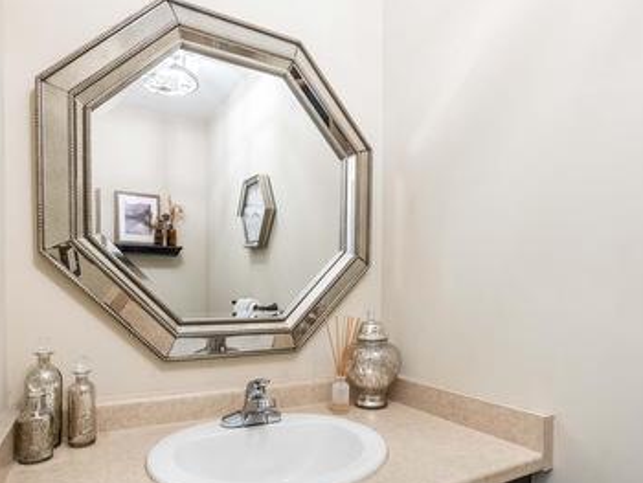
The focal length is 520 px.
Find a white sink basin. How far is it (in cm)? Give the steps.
Pixel: (267, 460)
Edge pixels: (147, 467), (384, 450)
Apparent size = √((384 - 147)² + (467 - 450)²) = 238 px
Physical size ≈ 48.4 cm
Distance = focal length × physical size / apparent size = 520 × 48.4 / 238 = 105.7 cm
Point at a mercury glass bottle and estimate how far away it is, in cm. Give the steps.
Pixel: (50, 388)
Edge pixels: (39, 349), (59, 443)
Apparent size = √((59 - 39)² + (443 - 349)²) = 96 px
Physical size ≈ 17.5 cm
Distance = focal length × physical size / apparent size = 520 × 17.5 / 96 = 94.8 cm
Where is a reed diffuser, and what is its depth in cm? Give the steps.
Pixel: (340, 359)
Edge pixels: (338, 412), (342, 316)
Apparent size = √((342 - 338)² + (412 - 316)²) = 96 px
Physical size ≈ 24.5 cm
Distance = focal length × physical size / apparent size = 520 × 24.5 / 96 = 132.7 cm
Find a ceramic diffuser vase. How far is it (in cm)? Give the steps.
Pixel: (373, 366)
Edge pixels: (372, 408), (375, 320)
Apparent size = √((375 - 372)² + (408 - 320)²) = 88 px
Physical size ≈ 21.1 cm
Distance = focal length × physical size / apparent size = 520 × 21.1 / 88 = 124.7 cm
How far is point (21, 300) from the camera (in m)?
1.017
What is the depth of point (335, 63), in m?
1.326
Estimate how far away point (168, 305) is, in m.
1.134
